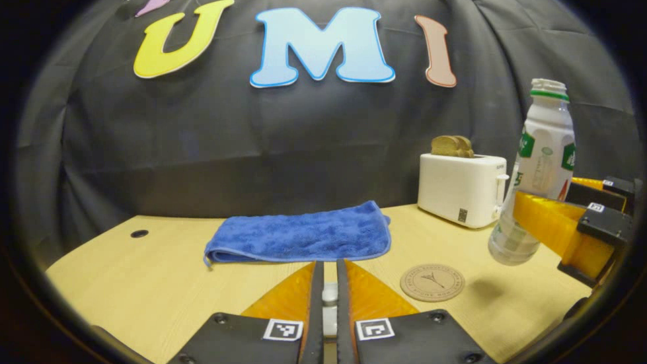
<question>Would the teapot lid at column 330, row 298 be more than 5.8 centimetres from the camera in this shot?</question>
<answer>Yes.</answer>
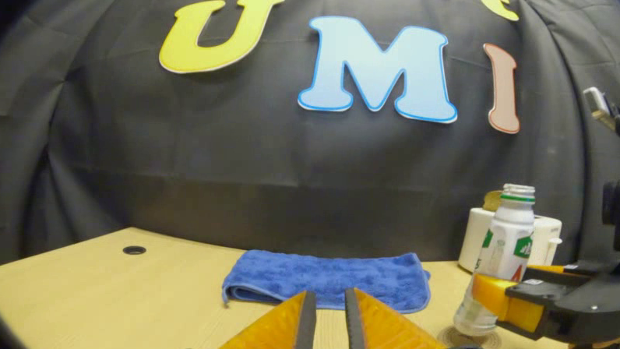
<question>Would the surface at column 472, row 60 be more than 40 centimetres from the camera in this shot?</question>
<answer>Yes.</answer>
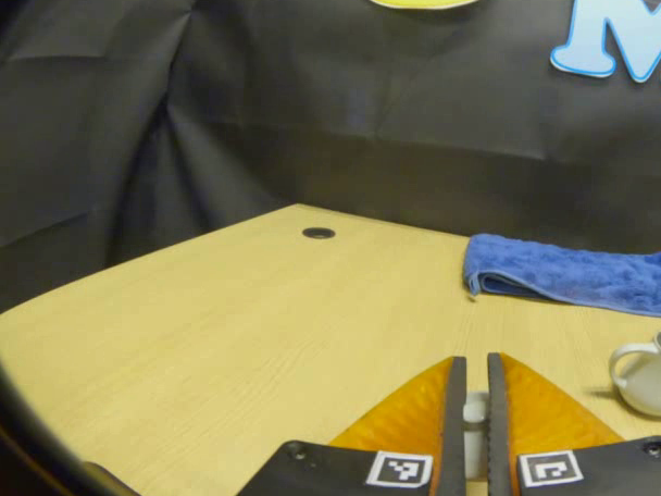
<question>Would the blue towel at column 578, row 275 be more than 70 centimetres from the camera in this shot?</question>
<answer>No.</answer>
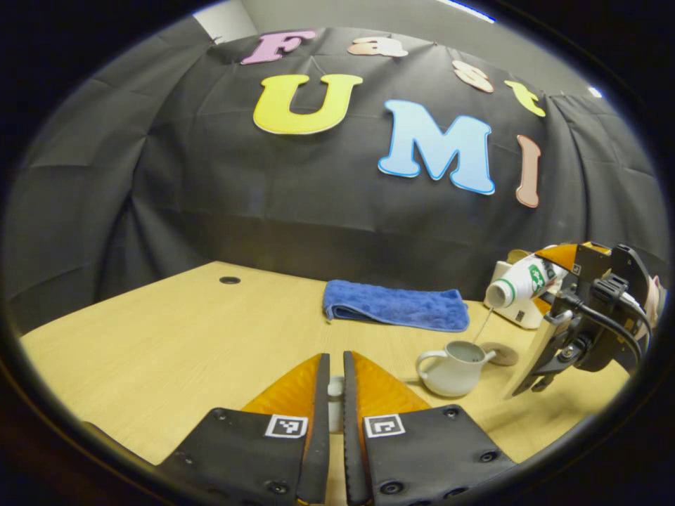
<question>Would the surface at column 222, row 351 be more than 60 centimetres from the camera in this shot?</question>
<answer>No.</answer>
